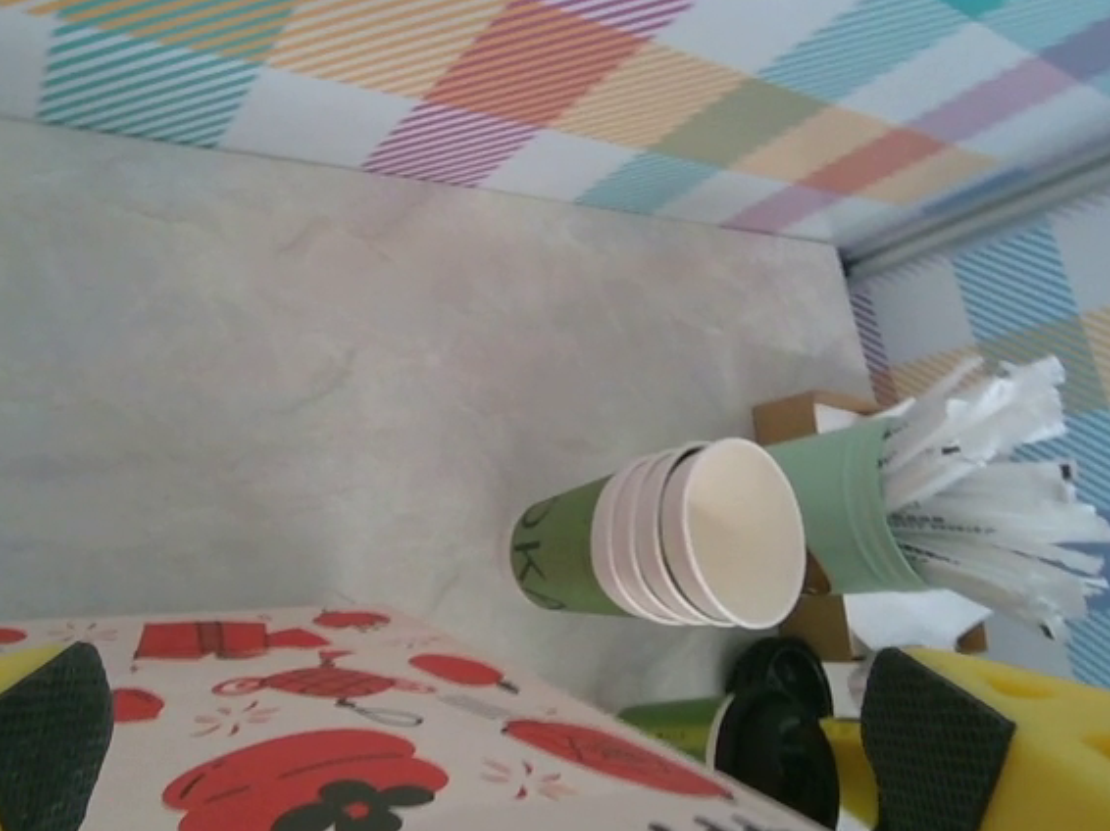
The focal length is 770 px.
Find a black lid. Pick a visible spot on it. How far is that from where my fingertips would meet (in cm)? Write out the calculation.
Where the fingertips would meet: pixel (485, 687), depth ≈ 9.3 cm
Black lid: pixel (771, 741), depth ≈ 39.1 cm
Forward = object depth - fingertip depth = 39.1 - 9.3 = 29.8 cm
Right of the fingertips ≈ 14.9 cm
Down from the fingertips ≈ 14.2 cm
Straight-line distance = √(forward² + right² + down²) = √(29.8² + 14.9² + 14.2²) = 36.2 cm
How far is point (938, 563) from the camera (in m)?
0.43
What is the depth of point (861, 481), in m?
0.44
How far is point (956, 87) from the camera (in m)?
0.51
